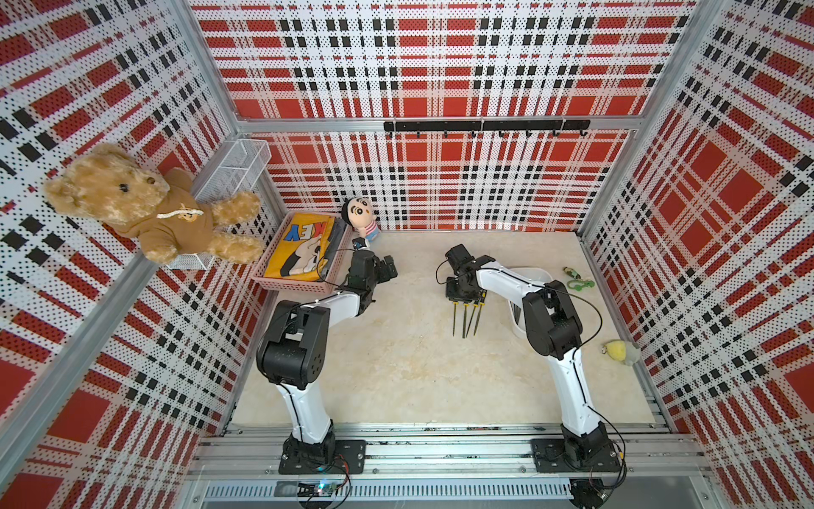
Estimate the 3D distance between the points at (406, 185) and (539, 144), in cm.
46.5
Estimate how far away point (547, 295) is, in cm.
63.6
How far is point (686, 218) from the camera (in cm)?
79.7
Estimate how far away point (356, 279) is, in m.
0.786
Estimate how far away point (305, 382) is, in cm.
50.7
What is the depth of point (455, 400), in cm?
83.8
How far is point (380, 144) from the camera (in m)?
0.991
